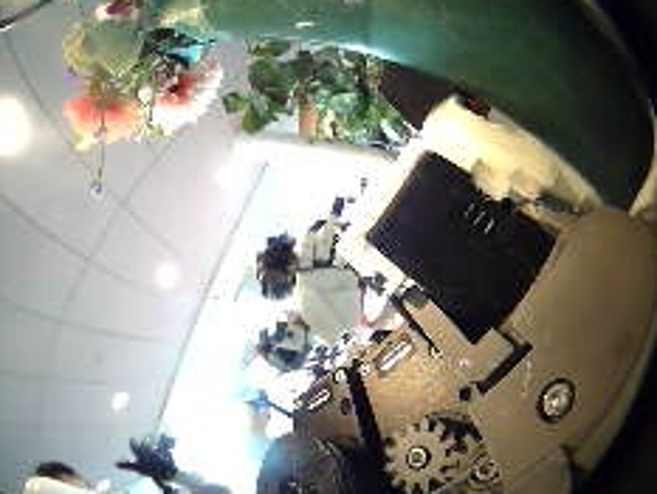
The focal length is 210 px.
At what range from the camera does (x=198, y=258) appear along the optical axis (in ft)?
8.081

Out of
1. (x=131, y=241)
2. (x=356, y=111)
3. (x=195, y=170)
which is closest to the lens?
(x=356, y=111)

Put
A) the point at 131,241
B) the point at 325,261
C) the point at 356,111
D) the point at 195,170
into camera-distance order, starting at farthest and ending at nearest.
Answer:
the point at 195,170 > the point at 131,241 > the point at 356,111 > the point at 325,261

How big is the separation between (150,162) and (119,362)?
6.631 feet

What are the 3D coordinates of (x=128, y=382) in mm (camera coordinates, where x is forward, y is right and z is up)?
(1370, -1964, -1515)

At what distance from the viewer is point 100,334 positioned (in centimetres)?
108.3

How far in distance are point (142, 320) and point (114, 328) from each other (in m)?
0.356

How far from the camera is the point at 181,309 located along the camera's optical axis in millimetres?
2223

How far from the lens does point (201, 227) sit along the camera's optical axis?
240.8 cm

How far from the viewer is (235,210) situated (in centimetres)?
320.8

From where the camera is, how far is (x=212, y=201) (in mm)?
2568

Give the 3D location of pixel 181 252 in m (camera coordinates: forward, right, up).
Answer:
(2.110, -1.686, -0.093)

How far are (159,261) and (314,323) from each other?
229.0 cm

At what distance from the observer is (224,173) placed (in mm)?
2699

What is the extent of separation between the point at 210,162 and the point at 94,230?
1707mm

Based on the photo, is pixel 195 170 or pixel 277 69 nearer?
pixel 277 69

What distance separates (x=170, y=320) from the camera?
2.037m

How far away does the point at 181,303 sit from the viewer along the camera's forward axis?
87.34 inches

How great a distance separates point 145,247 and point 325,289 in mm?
2153

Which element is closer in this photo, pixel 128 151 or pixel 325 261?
pixel 325 261

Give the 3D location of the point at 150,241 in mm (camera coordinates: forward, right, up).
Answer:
(1619, -1706, 25)

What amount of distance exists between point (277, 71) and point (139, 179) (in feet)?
4.872

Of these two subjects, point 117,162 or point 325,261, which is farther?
point 117,162
